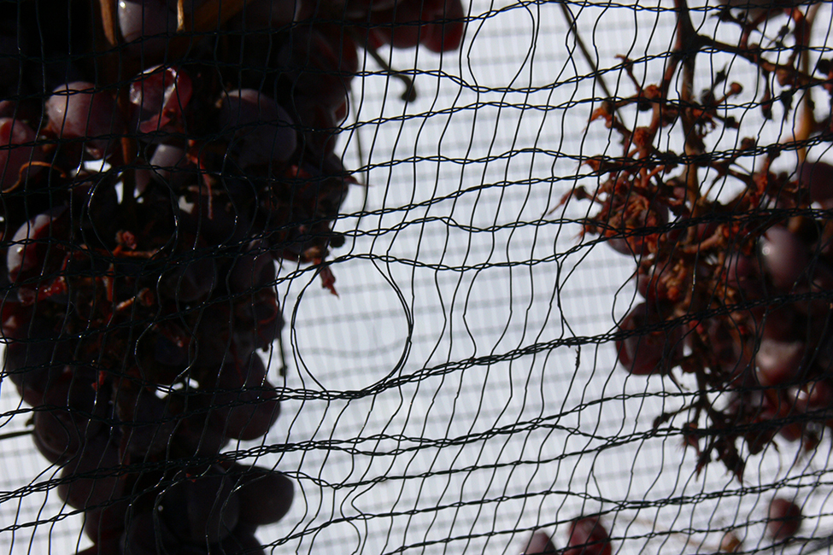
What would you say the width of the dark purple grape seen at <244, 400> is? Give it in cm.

1.5

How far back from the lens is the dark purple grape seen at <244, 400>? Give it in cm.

23.0

